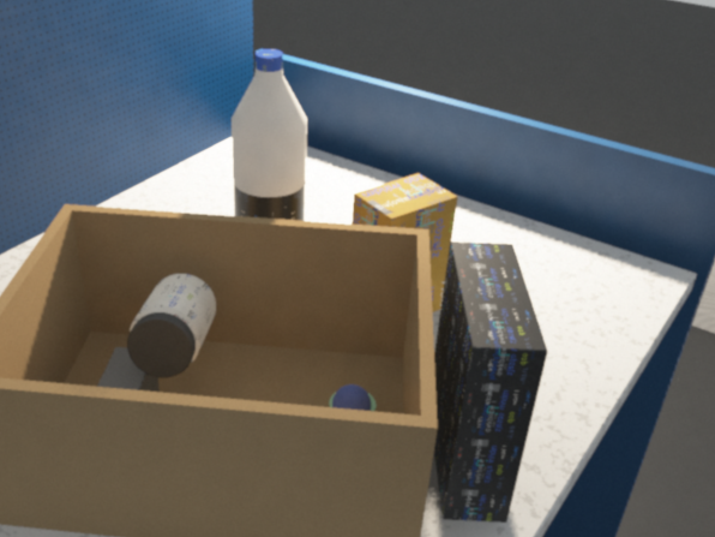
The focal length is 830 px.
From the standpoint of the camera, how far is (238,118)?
3.058 ft

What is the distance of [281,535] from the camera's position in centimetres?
71.7

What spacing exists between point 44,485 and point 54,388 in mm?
113

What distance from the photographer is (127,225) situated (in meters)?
0.888

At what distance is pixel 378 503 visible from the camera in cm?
68.7

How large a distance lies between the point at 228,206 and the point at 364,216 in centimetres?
35.7

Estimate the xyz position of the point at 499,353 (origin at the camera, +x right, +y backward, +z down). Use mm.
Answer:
(113, -669, 68)

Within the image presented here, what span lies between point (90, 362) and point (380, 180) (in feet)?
1.966

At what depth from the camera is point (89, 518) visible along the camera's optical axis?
721 millimetres

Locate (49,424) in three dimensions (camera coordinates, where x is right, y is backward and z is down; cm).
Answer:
(-25.3, -65.9, 12.8)

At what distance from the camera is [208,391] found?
899mm

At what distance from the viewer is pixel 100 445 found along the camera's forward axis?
66.9 cm

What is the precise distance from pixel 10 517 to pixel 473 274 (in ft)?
1.558

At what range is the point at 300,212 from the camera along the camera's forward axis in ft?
3.280

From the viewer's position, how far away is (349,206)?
1.273m

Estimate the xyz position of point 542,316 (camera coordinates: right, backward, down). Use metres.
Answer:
(0.232, -1.060, 0.060)

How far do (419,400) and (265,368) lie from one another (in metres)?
0.304
